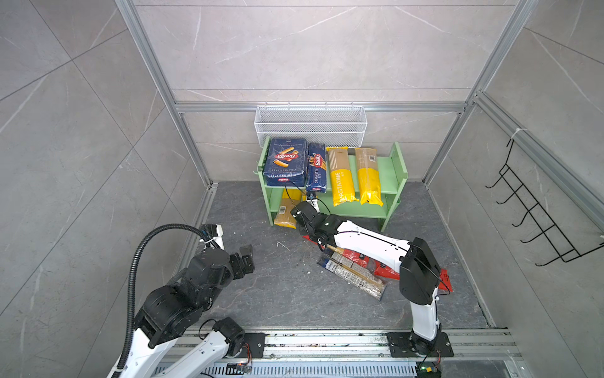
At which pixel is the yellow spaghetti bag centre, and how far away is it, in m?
(370, 185), 0.800 m
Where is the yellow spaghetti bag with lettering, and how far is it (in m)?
(343, 189), 0.787 m
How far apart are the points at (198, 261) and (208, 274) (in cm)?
3.0
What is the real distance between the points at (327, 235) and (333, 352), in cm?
41.9
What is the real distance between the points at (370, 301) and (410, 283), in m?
0.400
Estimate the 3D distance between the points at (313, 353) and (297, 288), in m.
0.216
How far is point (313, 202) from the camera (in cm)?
77.6
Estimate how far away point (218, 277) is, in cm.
44.2
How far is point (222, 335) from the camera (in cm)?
64.0
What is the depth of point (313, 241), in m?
0.647
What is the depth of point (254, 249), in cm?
97.4
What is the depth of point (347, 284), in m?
0.884
